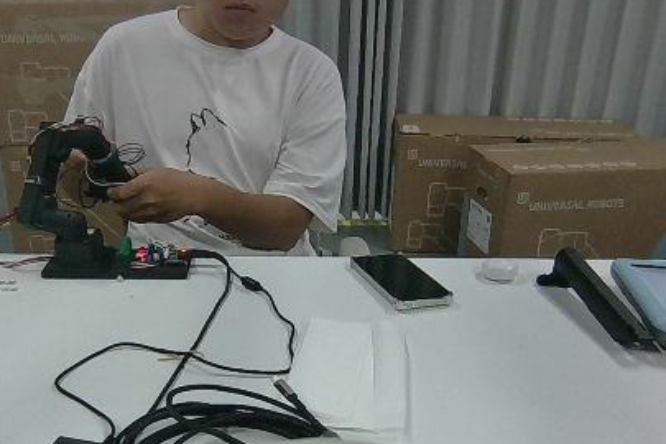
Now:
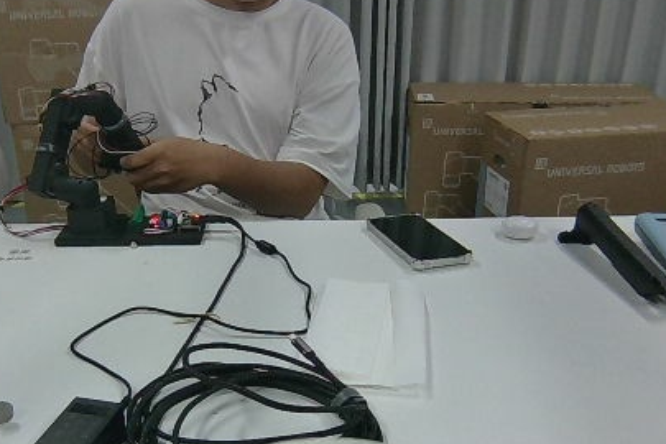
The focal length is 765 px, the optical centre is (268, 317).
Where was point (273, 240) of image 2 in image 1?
[258, 277]
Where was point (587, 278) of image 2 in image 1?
[564, 322]
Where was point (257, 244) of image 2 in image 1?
[242, 280]
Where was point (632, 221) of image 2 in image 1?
[608, 266]
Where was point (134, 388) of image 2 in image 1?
[117, 427]
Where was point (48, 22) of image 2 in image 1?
[39, 46]
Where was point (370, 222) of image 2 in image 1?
[354, 261]
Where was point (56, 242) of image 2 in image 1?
[43, 274]
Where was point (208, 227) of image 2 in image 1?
[194, 262]
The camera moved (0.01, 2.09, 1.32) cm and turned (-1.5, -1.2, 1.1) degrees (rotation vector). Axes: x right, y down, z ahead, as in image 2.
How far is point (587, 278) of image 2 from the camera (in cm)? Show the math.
In image 1: (564, 322)
Lens distortion: small
With the camera's turn undone = (564, 322) rotated by (1.5, 1.2, -1.1) degrees = (583, 296)
Shift in y = 296 − 278 = 18 px
Pixels from centre = 296 − 317 = -21 px
Depth = (focal length × move down − pixels from centre × move ahead) ÷ shift = (765 × 2.09 − (-21) × 1.32) ÷ 18 = (1598.85 − (-27.72)) ÷ 18 = 1626.57 ÷ 18 = 90.4 cm
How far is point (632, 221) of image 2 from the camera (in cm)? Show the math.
In image 1: (608, 266)
Lens distortion: small
With the camera's turn undone = (608, 266) rotated by (1.5, 1.2, -1.1) degrees = (627, 238)
Shift in y = 238 − 221 = 17 px
Pixels from centre = 238 − 317 = -79 px
Depth = (focal length × move down − pixels from centre × move ahead) ÷ shift = (765 × 2.09 − (-79) × 1.32) ÷ 17 = (1598.85 − (-104.28)) ÷ 17 = 1703.13 ÷ 17 = 100.2 cm
